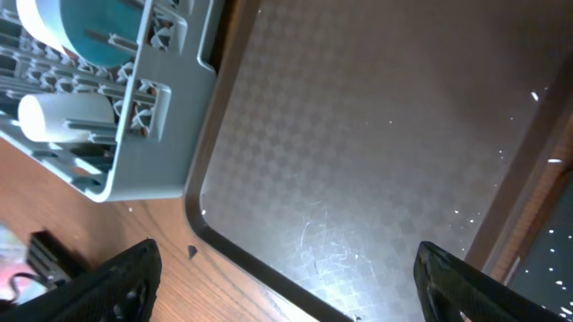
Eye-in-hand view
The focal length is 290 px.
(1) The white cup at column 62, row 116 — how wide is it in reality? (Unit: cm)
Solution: Approximately 6.3 cm.
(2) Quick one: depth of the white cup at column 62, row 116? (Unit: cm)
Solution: The camera is 35.6 cm from the white cup at column 62, row 116.
